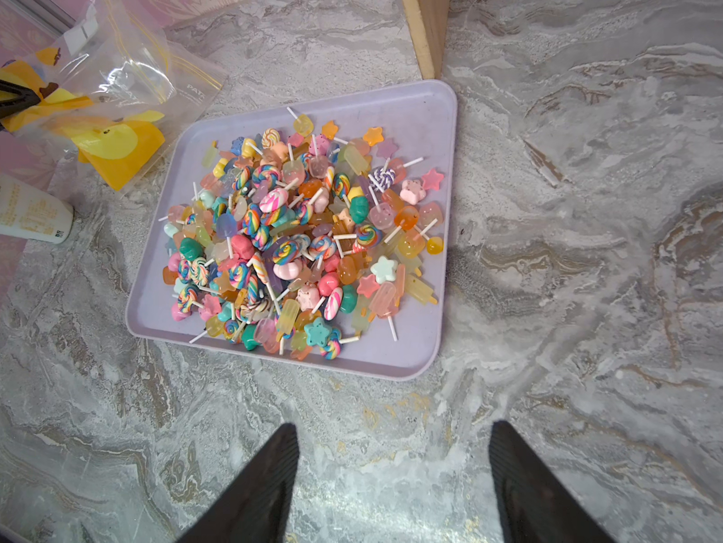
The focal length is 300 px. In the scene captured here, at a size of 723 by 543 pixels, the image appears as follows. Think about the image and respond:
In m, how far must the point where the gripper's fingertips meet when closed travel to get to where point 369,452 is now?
0.178

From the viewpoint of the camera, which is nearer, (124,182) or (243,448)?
(243,448)

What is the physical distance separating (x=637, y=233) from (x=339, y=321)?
0.247 m

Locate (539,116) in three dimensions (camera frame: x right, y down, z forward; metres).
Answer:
(0.160, -0.129, 0.256)

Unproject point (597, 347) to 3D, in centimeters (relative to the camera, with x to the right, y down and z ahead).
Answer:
(16.8, 5.0, 20.1)

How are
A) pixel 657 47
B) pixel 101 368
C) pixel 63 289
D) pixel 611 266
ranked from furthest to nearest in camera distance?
pixel 63 289 > pixel 101 368 > pixel 657 47 > pixel 611 266

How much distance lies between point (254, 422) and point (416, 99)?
340 mm

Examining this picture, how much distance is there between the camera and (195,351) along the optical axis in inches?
13.98

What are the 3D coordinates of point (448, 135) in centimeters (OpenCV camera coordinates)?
(8.5, -12.3, 28.5)

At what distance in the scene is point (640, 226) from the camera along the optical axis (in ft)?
0.677

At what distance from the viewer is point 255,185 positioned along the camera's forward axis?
29.7 centimetres

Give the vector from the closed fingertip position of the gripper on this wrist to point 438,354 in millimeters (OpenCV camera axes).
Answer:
(55, 14, 150)

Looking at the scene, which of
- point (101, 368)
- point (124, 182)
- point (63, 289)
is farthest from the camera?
point (63, 289)

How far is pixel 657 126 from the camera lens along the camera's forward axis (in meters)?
0.216

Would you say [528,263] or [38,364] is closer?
[528,263]

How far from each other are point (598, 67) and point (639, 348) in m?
0.223

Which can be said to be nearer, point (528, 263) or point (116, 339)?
point (528, 263)

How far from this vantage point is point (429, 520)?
8.72 inches

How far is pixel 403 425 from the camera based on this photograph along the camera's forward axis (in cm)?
24.4

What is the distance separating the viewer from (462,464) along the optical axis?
22.0 cm

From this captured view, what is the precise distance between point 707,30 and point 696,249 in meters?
0.175

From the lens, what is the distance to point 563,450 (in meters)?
0.197

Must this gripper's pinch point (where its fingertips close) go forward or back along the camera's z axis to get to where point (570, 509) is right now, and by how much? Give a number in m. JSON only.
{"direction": "back", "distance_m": 0.036}

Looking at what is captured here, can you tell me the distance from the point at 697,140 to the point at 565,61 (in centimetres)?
12.2

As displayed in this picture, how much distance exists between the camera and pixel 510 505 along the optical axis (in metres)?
0.078

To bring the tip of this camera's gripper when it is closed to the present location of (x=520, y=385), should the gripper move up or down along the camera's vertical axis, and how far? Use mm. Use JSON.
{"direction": "down", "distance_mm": 29}

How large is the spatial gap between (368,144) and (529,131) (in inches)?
6.05
